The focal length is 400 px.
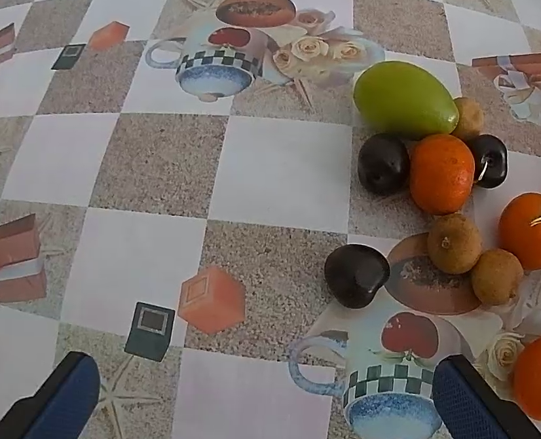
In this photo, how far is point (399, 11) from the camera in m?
0.240

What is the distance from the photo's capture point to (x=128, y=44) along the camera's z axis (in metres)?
0.242

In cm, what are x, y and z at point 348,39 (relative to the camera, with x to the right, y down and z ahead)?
(4.9, -11.3, 23.1)

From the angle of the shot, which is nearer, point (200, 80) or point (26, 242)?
point (26, 242)

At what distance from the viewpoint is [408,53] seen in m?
0.226

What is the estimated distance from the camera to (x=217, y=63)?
22.9 cm

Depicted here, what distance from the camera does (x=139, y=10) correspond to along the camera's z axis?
0.255 metres

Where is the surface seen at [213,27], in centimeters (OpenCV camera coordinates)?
(-3.6, -12.6, 24.1)

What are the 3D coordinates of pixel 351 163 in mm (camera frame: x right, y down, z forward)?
(41, -28, 199)

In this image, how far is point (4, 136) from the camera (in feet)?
0.727

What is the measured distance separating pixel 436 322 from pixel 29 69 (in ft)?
1.007

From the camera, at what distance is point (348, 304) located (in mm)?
163

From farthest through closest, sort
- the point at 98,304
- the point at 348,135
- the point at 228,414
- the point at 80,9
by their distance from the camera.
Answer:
1. the point at 80,9
2. the point at 348,135
3. the point at 98,304
4. the point at 228,414

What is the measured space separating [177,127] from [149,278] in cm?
8.4

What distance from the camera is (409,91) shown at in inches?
6.93

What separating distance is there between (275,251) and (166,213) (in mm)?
57

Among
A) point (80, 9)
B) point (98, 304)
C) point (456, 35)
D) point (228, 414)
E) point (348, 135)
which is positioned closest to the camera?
point (228, 414)

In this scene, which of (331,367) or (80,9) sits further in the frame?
(80,9)

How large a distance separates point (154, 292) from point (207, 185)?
0.192ft

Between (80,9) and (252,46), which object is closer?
(252,46)

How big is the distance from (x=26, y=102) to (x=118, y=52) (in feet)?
0.239

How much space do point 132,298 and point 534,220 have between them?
0.613ft

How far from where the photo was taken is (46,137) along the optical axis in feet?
0.713
